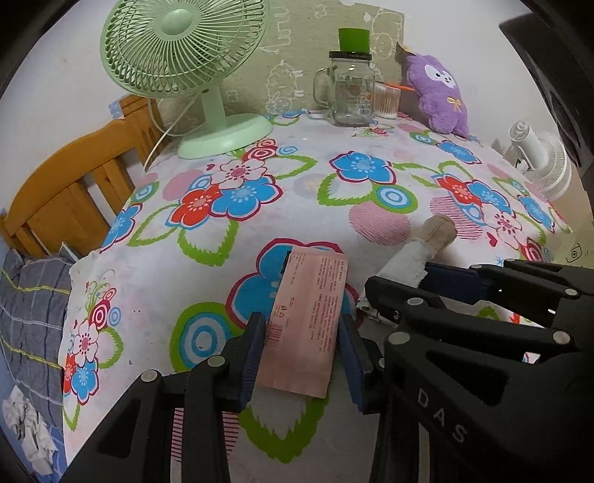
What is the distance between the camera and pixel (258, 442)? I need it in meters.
~0.089 m
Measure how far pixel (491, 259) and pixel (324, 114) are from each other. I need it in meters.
~0.406 m
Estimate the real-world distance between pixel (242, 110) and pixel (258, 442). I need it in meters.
~0.534 m
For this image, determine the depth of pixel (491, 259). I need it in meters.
~0.150 m
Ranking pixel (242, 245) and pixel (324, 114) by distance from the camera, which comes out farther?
pixel (324, 114)
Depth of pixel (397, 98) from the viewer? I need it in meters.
~0.353 m
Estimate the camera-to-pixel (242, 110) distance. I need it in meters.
~0.408 m
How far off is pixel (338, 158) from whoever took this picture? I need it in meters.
~0.260 m
